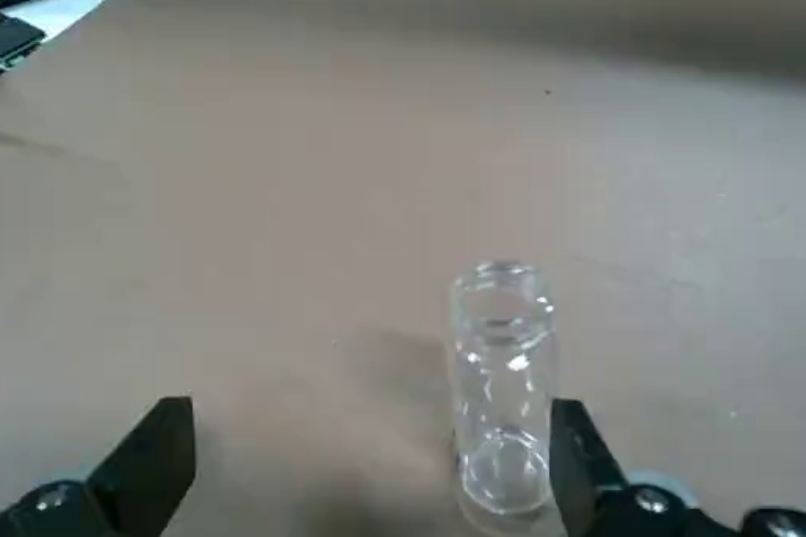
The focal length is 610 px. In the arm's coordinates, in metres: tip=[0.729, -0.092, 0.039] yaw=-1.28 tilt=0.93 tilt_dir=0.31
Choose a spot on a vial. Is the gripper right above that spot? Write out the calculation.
Vial: pixel (504, 362)
Spot straight below the gripper: (385, 466)
Offset right in the picture ≈ 0.039 m
Offset up in the picture ≈ 0.031 m
Picture right, in the arm's axes = (cos(yaw), sin(yaw)) = (cos(-1.28), sin(-1.28)) = (0.287, -0.958)
Picture up, in the arm's axes = (-sin(yaw), cos(yaw)) = (0.958, 0.287)
Move = offset right × picture right + offset up × picture up = 0.039 × (0.287, -0.958) + 0.031 × (0.958, 0.287) = (0.041, -0.028) m
New position = tip + move = (0.729, -0.092) + (0.041, -0.028) = (0.770, -0.120) m
Distance to move = √(0.041² + (-0.028)²) = 0.050 m
Lined up (within 0.02 m)? 0.050 ≥ 0.02, so no
